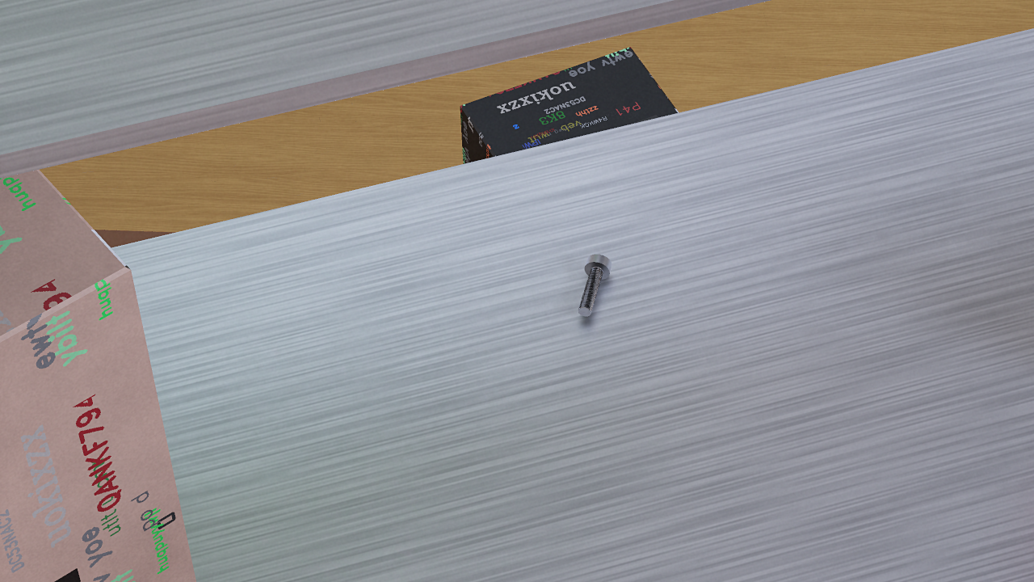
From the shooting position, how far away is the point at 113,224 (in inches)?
88.91

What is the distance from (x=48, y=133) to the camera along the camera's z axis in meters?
0.439

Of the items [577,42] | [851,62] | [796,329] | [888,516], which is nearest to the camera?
[577,42]

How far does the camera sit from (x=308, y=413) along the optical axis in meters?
0.707

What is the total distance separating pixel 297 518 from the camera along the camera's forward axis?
68.3cm

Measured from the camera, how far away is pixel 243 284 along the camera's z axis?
74.0 cm

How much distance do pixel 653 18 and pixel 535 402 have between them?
0.858 feet

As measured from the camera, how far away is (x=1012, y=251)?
74.1 centimetres

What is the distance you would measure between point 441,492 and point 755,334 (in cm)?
10.5

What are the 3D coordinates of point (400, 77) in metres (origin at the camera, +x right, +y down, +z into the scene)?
(-0.021, -0.038, 0.452)

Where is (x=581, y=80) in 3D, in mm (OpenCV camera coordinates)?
(22, -73, 872)

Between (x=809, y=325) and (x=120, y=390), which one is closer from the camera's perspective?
(x=120, y=390)

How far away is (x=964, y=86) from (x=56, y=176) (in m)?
1.614

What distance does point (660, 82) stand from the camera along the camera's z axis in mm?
2362

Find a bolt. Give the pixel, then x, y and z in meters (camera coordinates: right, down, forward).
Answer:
[595, 274], at (0.023, -0.005, 0.732)

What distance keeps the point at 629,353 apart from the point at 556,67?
1.675 metres

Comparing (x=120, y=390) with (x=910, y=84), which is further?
(x=910, y=84)

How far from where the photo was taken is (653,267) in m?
0.740
